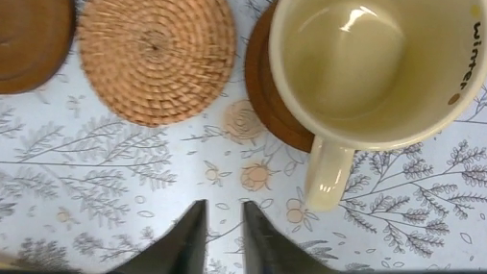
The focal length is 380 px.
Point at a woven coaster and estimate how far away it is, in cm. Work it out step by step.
Pixel: (156, 38)
Edges: (80, 55), (235, 27)
Apparent size = sqrt((235 - 80)**2 + (55 - 27)**2) = 158 px
Physical size ~ 10.6 cm
Distance = focal length * physical size / apparent size = 380 * 10.6 / 158 = 25.5 cm
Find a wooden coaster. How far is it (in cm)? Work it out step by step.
Pixel: (263, 87)
Edges: (257, 21), (287, 144)
Apparent size = sqrt((287 - 257)**2 + (144 - 21)**2) = 127 px
Physical size ~ 7.9 cm
Distance = focal length * physical size / apparent size = 380 * 7.9 / 127 = 23.6 cm
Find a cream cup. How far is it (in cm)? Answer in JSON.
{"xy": [381, 34], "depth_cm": 21.5}
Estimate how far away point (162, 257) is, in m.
0.095
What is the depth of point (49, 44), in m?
0.249
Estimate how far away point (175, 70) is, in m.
0.247
